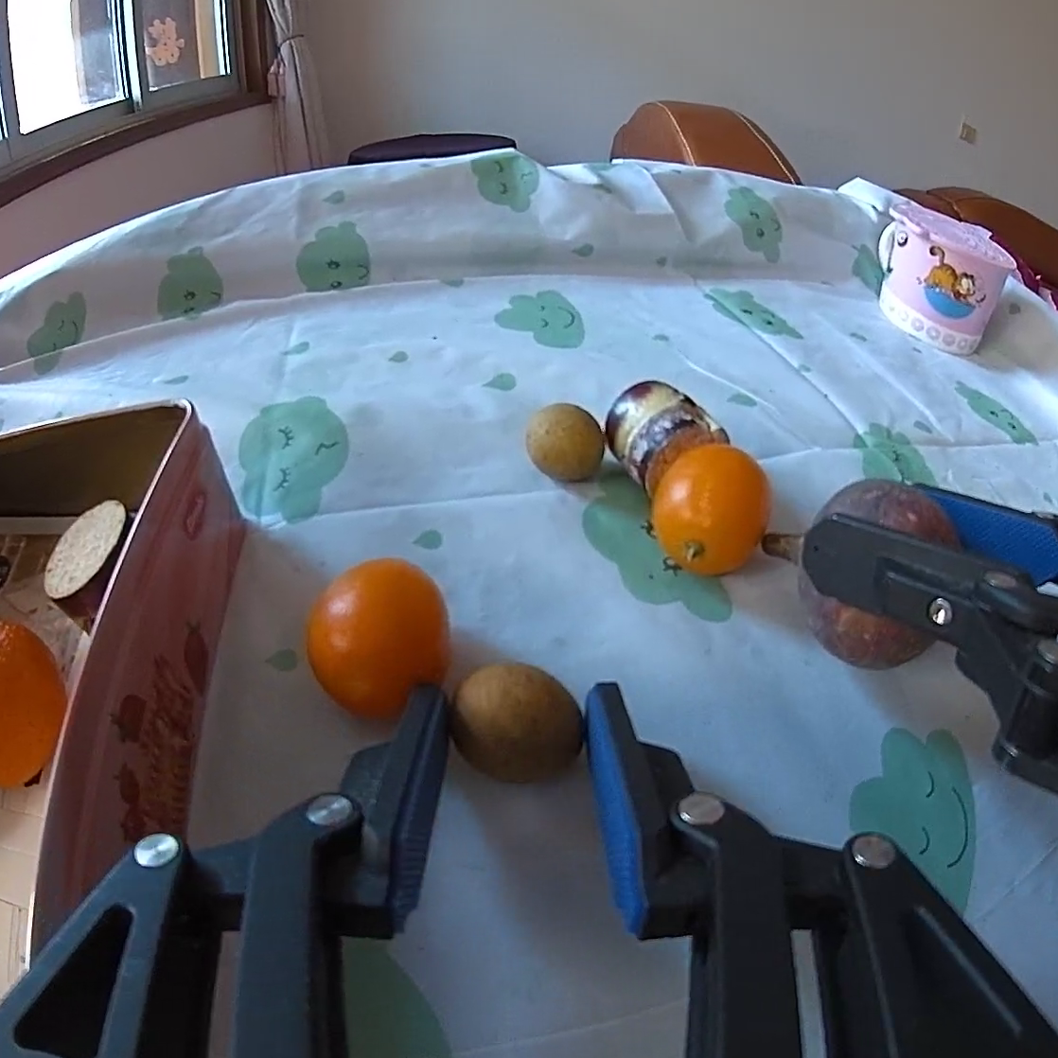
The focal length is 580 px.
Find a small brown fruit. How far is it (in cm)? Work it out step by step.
Location: (519, 731)
Endpoints: (516, 662), (516, 784)
Apparent size = 784 - 662 = 122 px
Physical size ≈ 2.5 cm
Depth = focal length * physical size / apparent size = 580 * 2.5 / 122 = 11.9 cm
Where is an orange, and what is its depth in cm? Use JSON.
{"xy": [379, 637], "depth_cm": 11.9}
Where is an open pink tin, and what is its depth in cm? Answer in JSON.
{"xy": [192, 571], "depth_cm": 13.5}
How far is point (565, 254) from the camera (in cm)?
31.7
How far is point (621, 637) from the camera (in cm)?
15.2
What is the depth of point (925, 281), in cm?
28.7
